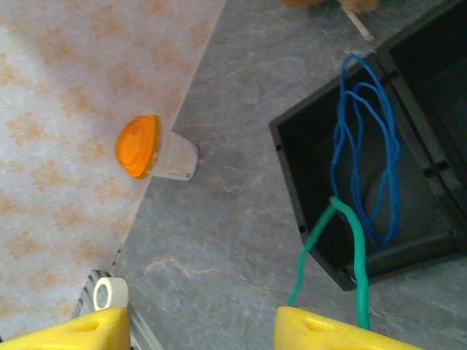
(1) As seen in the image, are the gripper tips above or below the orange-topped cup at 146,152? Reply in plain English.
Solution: In the image, the gripper tips are below the orange-topped cup at 146,152.
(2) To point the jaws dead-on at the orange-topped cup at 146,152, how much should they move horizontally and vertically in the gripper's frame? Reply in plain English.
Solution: It's 7.8cm left and 11.0cm down in the gripper's frame.
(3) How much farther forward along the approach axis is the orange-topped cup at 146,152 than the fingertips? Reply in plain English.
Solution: About 42.0cm, forward only.
